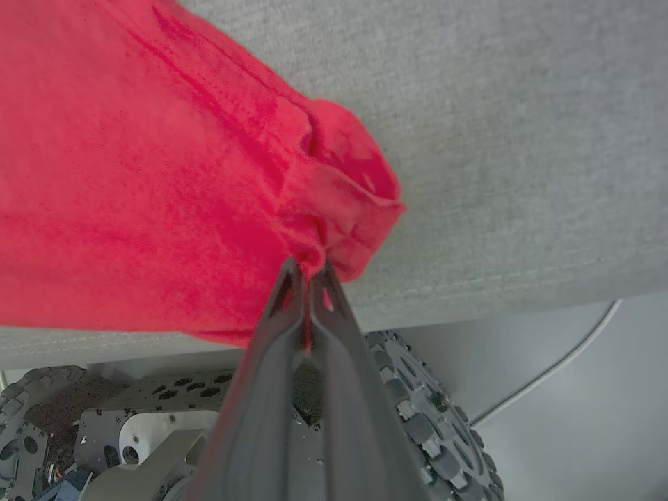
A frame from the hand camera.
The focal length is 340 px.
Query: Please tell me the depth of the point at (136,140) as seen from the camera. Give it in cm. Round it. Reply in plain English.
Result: In camera coordinates, the point at (136,140) has a depth of 13 cm.
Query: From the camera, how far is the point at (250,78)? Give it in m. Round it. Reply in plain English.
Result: The depth of the point at (250,78) is 0.12 m.
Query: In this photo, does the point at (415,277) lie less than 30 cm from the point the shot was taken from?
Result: yes
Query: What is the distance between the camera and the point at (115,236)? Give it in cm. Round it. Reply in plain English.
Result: Relative to the camera, the point at (115,236) sits at a depth of 14 cm.
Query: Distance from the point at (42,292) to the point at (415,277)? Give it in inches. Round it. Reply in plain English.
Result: A string stretched from the point at (415,277) to the point at (42,292) would measure 7 in.
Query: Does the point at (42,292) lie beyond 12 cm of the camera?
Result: yes
